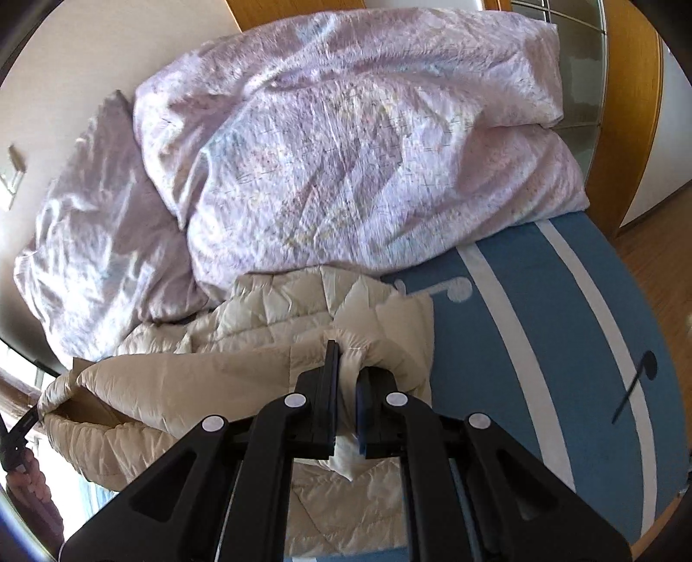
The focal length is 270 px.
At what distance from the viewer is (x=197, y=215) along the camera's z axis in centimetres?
28.6

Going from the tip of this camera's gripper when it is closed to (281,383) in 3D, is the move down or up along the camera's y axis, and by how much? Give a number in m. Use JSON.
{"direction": "down", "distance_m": 0.029}

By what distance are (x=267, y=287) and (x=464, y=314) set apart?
0.744 ft

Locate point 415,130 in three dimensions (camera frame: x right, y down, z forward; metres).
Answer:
(0.063, -0.130, 0.200)

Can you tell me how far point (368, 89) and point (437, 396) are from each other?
288 millimetres

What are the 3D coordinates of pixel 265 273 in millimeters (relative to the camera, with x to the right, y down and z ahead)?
(-97, -8, 321)

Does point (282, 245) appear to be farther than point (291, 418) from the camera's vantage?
Yes

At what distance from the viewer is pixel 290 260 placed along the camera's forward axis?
307 millimetres

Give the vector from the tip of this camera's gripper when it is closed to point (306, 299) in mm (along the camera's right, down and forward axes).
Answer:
(-42, -14, 167)

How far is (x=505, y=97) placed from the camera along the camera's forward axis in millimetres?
200

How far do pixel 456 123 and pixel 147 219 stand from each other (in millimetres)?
398

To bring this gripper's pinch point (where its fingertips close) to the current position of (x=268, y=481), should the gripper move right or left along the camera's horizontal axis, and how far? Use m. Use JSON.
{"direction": "left", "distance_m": 0.018}

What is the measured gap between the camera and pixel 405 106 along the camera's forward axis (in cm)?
18.7

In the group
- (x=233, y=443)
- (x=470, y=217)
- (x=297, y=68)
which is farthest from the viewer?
(x=470, y=217)

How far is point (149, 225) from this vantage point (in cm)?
30.4

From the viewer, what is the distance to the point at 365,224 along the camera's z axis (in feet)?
0.901

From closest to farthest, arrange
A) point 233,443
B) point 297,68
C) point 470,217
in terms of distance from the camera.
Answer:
point 233,443 → point 297,68 → point 470,217

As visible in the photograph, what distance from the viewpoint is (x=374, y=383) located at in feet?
0.301

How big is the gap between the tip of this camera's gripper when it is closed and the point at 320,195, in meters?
0.169

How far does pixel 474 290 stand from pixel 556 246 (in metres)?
0.144

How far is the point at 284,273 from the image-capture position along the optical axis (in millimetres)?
319

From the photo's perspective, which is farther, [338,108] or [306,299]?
[306,299]

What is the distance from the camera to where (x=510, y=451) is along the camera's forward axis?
0.050 m

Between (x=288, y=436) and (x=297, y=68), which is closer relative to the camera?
(x=288, y=436)

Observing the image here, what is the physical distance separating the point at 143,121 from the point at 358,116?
263 millimetres

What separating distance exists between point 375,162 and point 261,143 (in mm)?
106

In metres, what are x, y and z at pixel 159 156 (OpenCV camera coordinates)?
(-0.205, -0.137, 0.220)
